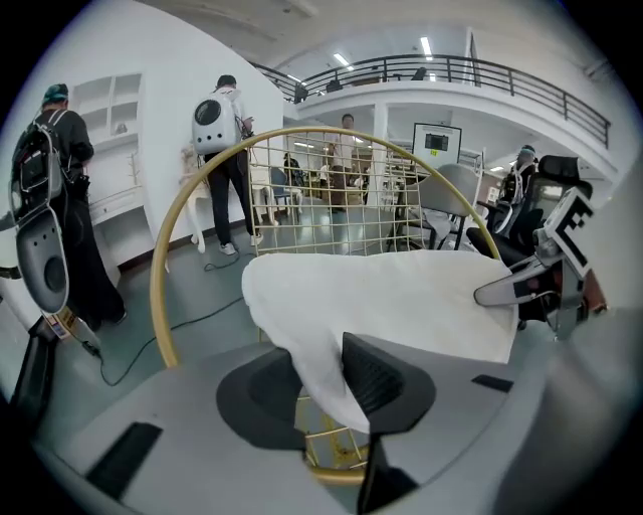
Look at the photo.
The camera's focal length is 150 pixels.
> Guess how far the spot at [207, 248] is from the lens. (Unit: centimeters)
132.2 centimeters
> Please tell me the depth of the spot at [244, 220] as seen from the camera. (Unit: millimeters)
1921 millimeters
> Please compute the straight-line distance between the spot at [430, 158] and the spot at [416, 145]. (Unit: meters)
0.165 meters
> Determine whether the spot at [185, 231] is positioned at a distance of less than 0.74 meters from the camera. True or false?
False
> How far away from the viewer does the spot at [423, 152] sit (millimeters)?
999 millimeters
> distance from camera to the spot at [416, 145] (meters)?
1.002 meters
